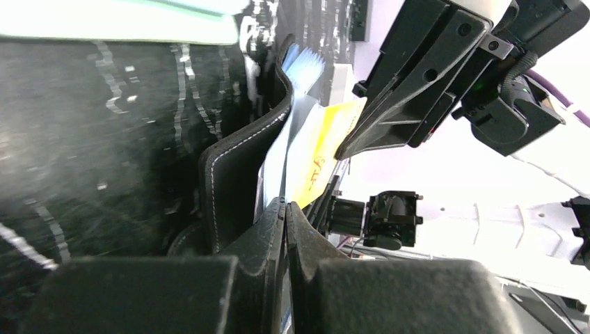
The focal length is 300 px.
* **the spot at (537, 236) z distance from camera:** 38.7 cm
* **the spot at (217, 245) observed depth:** 12.4 cm
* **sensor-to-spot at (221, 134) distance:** 15.5 cm
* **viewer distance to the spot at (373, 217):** 48.0 cm
